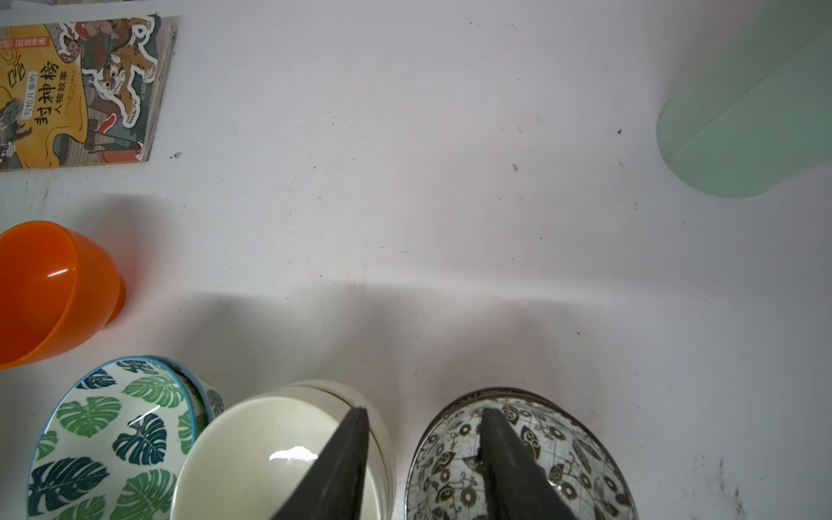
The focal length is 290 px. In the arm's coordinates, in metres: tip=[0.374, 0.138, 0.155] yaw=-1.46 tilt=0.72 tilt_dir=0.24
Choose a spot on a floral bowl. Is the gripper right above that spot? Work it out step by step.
Floral bowl: pixel (119, 434)
Where the gripper would land: (440, 373)
Error right in the image ≈ -0.244 m
Error up in the image ≈ -0.044 m
Image right, in the arm's axes = (cos(yaw), sin(yaw)) = (cos(-1.46), sin(-1.46)) = (0.111, -0.994)
Image up, in the arm's axes = (-sin(yaw), cos(yaw)) = (0.994, 0.111)
Move = error right × image right + error up × image up = -0.244 × (0.111, -0.994) + (-0.044) × (0.994, 0.111) = (-0.071, 0.238) m
Target = tip + move = (0.374, 0.138) + (-0.071, 0.238) = (0.303, 0.376) m
Length of the move = √((-0.071)² + 0.238²) = 0.248 m
Lined up (within 0.02 m)? 0.248 ≥ 0.02, so no
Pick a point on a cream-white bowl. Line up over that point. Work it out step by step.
Cream-white bowl: pixel (255, 450)
Where the gripper would land: (440, 373)
Error right in the image ≈ -0.106 m
Error up in the image ≈ -0.036 m
Image right, in the arm's axes = (cos(yaw), sin(yaw)) = (cos(-1.46), sin(-1.46)) = (0.111, -0.994)
Image up, in the arm's axes = (-sin(yaw), cos(yaw)) = (0.994, 0.111)
Move = error right × image right + error up × image up = -0.106 × (0.111, -0.994) + (-0.036) × (0.994, 0.111) = (-0.048, 0.101) m
Target = tip + move = (0.374, 0.138) + (-0.048, 0.101) = (0.326, 0.239) m
Length of the move = √((-0.048)² + 0.101²) = 0.112 m
Lined up before the move (within 0.02 m)? 0.112 ≥ 0.02, so no
